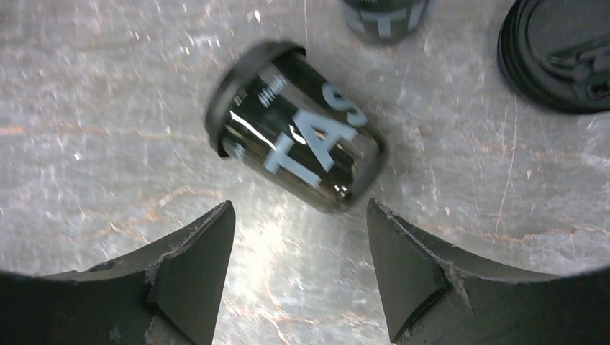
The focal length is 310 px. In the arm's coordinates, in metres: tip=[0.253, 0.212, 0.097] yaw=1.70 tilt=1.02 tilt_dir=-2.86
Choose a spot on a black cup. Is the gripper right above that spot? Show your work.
Black cup: pixel (285, 123)
Spot straight below the gripper: (317, 208)
Offset right in the picture ≈ -0.012 m
Offset up in the picture ≈ 0.046 m
Picture right, in the arm's axes = (cos(yaw), sin(yaw)) = (cos(1.70), sin(1.70)) = (-0.129, 0.992)
Picture up, in the arm's axes = (-sin(yaw), cos(yaw)) = (-0.992, -0.129)
Move = offset right × picture right + offset up × picture up = -0.012 × (-0.129, 0.992) + 0.046 × (-0.992, -0.129) = (-0.044, -0.018) m
Target = tip + move = (0.253, 0.212) + (-0.044, -0.018) = (0.209, 0.194) m
Length of the move = √((-0.044)² + (-0.018)²) = 0.048 m
Lined up (within 0.02 m)? 0.048 ≥ 0.02, so no
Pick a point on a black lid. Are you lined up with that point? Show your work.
Black lid: pixel (267, 50)
Spot straight below the gripper: (317, 208)
Offset right in the picture ≈ -0.023 m
Offset up in the picture ≈ 0.090 m
Picture right, in the arm's axes = (cos(yaw), sin(yaw)) = (cos(1.70), sin(1.70)) = (-0.129, 0.992)
Picture up, in the arm's axes = (-sin(yaw), cos(yaw)) = (-0.992, -0.129)
Move = offset right × picture right + offset up × picture up = -0.023 × (-0.129, 0.992) + 0.090 × (-0.992, -0.129) = (-0.086, -0.034) m
Target = tip + move = (0.253, 0.212) + (-0.086, -0.034) = (0.167, 0.178) m
Length of the move = √((-0.086)² + (-0.034)²) = 0.092 m
Lined up (within 0.02 m)? 0.092 ≥ 0.02, so no
